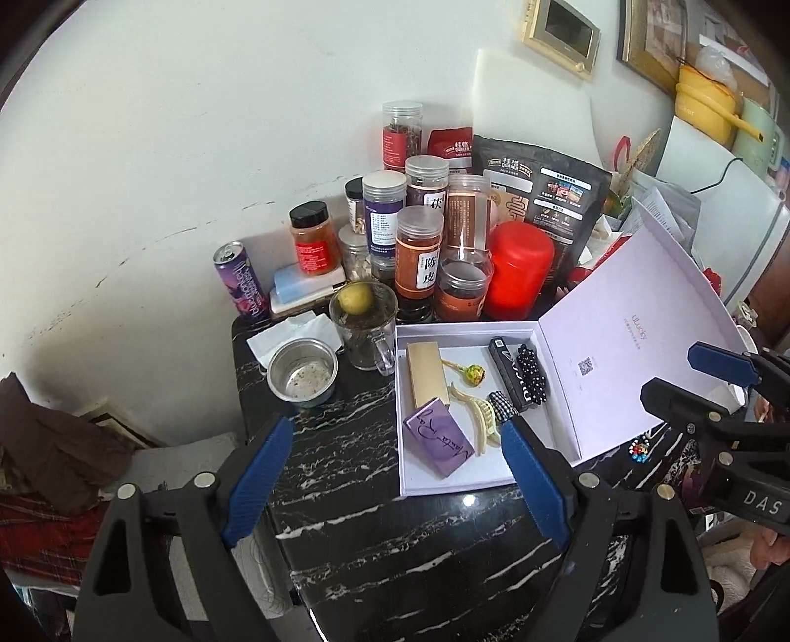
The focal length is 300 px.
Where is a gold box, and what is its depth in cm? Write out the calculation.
Location: (427, 373)
Opposite edges: (410, 377), (443, 371)
Span in pixels = √((443 − 410)² + (377 − 371)²) = 34 px
True span ≈ 4.6 cm
Distance from the camera = focal length × true span / span in pixels = 300 × 4.6 / 34 = 40.6 cm
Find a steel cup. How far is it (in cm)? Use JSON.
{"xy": [301, 373], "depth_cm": 44.1}
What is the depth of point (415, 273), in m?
0.39
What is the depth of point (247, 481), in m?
0.07
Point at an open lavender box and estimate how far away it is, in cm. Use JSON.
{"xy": [447, 487], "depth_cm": 31.5}
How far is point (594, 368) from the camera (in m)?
0.32
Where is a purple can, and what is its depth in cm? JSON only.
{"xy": [241, 282], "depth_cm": 43.2}
